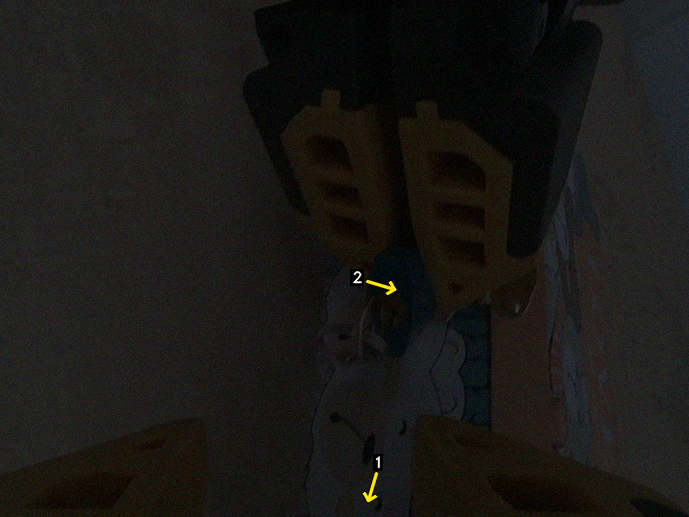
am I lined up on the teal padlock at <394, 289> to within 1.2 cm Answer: No
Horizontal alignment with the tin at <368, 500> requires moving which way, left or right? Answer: right
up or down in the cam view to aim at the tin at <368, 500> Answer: down
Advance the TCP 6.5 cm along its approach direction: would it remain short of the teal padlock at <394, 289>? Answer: No
